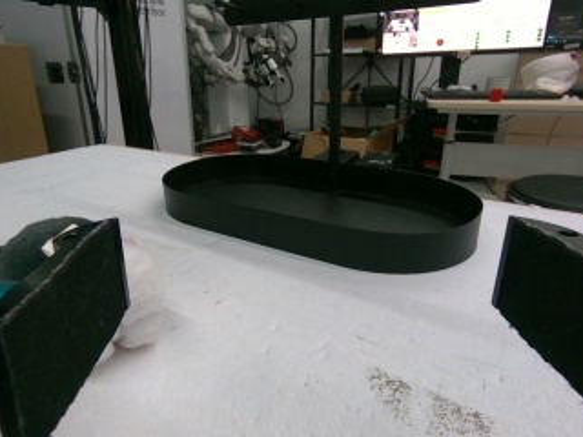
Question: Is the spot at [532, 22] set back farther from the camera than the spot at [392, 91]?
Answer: no

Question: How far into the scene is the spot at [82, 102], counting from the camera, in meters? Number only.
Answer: 2.048

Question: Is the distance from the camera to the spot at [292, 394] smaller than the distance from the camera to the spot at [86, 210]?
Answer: yes

